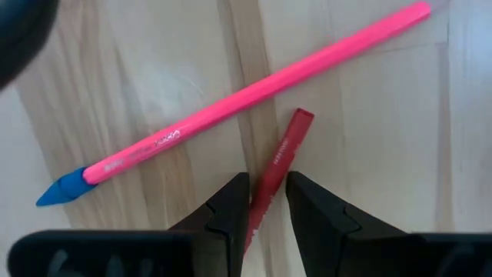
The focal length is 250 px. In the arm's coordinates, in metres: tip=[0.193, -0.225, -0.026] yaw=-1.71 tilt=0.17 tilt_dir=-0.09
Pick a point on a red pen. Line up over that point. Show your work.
Red pen: at (290, 142)
Spot straight below the gripper: (270, 184)
Offset right in the picture ≈ 0.006 m
Offset up in the picture ≈ 0.022 m
Picture right, in the arm's axes = (cos(yaw), sin(yaw)) = (cos(-1.71), sin(-1.71)) = (-0.139, -0.990)
Picture up, in the arm's axes = (-sin(yaw), cos(yaw)) = (0.990, -0.139)
Move = offset right × picture right + offset up × picture up = 0.006 × (-0.139, -0.990) + 0.022 × (0.990, -0.139) = (0.021, -0.009) m
Target = tip + move = (0.193, -0.225) + (0.021, -0.009) = (0.214, -0.234) m
Length of the move = √(0.021² + (-0.009)²) = 0.023 m
Lined up to begin with (within 0.02 m)? 0.023 ≥ 0.02, so no
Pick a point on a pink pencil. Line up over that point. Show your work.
Pink pencil: at (254, 88)
Spot straight below the gripper: (270, 184)
Offset right in the picture ≈ -0.007 m
Offset up in the picture ≈ 0.040 m
Picture right, in the arm's axes = (cos(yaw), sin(yaw)) = (cos(-1.71), sin(-1.71)) = (-0.139, -0.990)
Picture up, in the arm's axes = (-sin(yaw), cos(yaw)) = (0.990, -0.139)
Move = offset right × picture right + offset up × picture up = -0.007 × (-0.139, -0.990) + 0.040 × (0.990, -0.139) = (0.041, 0.001) m
Target = tip + move = (0.193, -0.225) + (0.041, 0.001) = (0.234, -0.224) m
Length of the move = √(0.041² + 0.001²) = 0.041 m
Lined up to begin with (within 0.02 m)? 0.041 ≥ 0.02, so no
